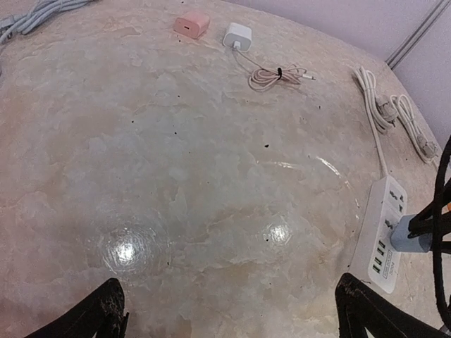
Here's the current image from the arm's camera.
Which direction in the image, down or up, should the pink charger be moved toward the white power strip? down
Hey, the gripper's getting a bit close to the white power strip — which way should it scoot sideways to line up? right
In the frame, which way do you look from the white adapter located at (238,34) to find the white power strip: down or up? down
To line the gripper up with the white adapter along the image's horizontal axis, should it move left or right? right
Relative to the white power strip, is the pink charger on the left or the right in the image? left
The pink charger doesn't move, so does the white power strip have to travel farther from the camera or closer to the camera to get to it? farther
